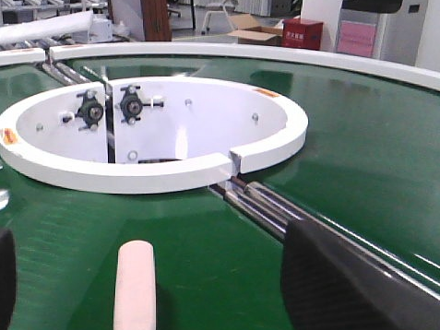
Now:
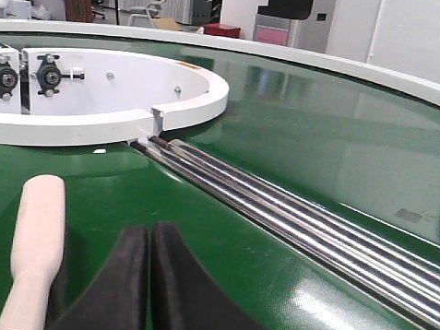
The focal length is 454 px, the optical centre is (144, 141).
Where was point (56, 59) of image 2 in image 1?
[138, 89]
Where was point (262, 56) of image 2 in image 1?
[344, 70]
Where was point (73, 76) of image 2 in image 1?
[153, 104]
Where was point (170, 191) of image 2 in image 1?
[248, 244]
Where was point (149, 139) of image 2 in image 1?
[228, 180]
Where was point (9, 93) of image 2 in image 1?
[96, 124]
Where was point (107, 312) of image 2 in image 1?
on the gripper
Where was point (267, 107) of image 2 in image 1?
[349, 137]
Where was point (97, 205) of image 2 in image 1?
[181, 259]
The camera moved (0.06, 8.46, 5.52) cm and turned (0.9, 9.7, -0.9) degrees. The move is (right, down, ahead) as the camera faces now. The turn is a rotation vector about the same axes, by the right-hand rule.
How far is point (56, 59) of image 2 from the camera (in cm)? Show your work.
Same point in image 1: (138, 89)
Lens distortion: small
Without the rotation = (138, 89) rotated by (-0.9, -9.7, 0.9) degrees = (61, 95)
Parallax in y = 95 - 59 = 36 px
Pixels from centre = 95 - 141 = -46 px
Depth = (focal length * move down - pixels from centre * move ahead) / parallax = (454 * 8.46 - (-46) * 5.52) / 36 = (3840.84 - (-253.92)) / 36 = 4094.76 / 36 = 113.7 cm
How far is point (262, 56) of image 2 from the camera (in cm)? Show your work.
Same point in image 1: (344, 70)
Lens distortion: small
Without the rotation = (344, 70) rotated by (-0.9, -9.7, 0.9) degrees = (258, 83)
Parallax in y = 83 - 56 = 27 px
Pixels from centre = 83 - 141 = -58 px
Depth = (focal length * move down - pixels from centre * move ahead) / parallax = (454 * 8.46 - (-58) * 5.52) / 27 = (3840.84 - (-320.16)) / 27 = 4161 / 27 = 154.1 cm
